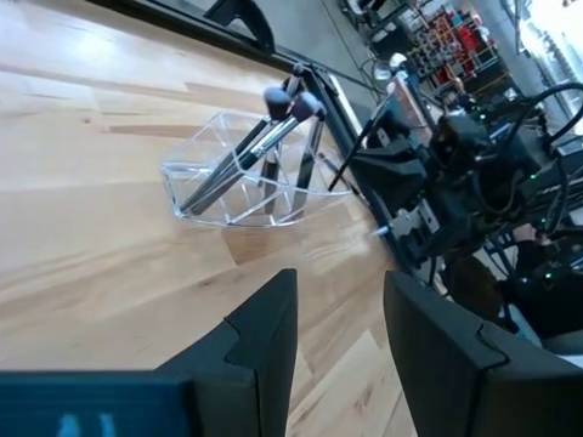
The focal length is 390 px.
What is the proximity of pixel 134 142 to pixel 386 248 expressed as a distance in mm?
456

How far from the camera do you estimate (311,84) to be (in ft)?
2.316

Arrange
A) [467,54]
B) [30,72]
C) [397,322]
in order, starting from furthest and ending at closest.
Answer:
[467,54] → [30,72] → [397,322]

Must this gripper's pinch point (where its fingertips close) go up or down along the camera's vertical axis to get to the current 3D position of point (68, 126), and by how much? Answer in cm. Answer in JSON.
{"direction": "up", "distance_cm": 8.6}

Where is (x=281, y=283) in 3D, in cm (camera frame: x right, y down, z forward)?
(-0.2, 1.5, 9.4)

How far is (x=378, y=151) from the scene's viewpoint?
0.427m

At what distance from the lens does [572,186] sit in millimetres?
525

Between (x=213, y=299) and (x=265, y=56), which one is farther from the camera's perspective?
(x=265, y=56)

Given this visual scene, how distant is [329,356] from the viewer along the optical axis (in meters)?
0.406

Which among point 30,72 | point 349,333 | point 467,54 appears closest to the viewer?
point 30,72

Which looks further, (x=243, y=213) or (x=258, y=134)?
(x=243, y=213)

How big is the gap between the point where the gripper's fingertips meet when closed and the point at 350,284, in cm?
40.7

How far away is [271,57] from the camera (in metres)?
0.602

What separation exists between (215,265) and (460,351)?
0.292 metres

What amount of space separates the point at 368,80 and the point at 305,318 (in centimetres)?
435.1

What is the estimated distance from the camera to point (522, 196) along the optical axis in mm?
490

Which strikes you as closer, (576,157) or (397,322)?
(397,322)

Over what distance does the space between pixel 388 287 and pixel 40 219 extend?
0.230m

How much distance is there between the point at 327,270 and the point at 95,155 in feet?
0.934

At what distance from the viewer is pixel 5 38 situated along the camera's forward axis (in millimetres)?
283

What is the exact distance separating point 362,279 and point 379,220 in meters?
0.168

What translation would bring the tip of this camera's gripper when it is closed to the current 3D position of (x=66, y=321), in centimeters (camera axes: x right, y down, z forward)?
(-14.4, 3.9, 12.1)

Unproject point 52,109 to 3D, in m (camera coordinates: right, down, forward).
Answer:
(-0.169, -0.077, 0.286)

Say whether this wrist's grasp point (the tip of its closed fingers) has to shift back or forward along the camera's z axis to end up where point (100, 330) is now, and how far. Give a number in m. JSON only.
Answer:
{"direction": "forward", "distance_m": 0.132}

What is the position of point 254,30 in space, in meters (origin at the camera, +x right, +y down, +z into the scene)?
(-0.053, -0.269, 0.569)

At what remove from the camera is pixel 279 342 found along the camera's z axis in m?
0.072

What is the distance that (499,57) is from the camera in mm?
4162
